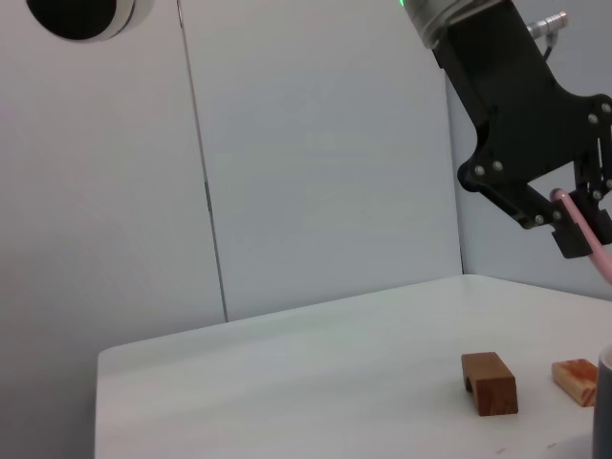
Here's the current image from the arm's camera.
distance from camera to the darker block located at (491,382)?
17.2 inches

What's the distance between the darker block located at (491,382) and the orange-brown block located at (574,380)?
2.8 inches

Quick one: the orange-brown block located at (574,380) nearer the lens than the spot at pixel (451,174)? Yes or no?
yes

Determine whether the spot at pixel (541,158) is positioned at a distance of less than 6.3 inches from the camera. Yes or no?
no

I need the actual distance from the spot at pixel (541,158) to the spot at pixel (293,279), not the on-screen one.
22.7 inches

How far is the spot at pixel (451,174) away from the spot at pixel (360,78)?
8.5 inches

Give the depth of the spot at pixel (487,282) relative to the camera.
35.1 inches

How far does the camera sit from the spot at pixel (132,279)?
32.0 inches

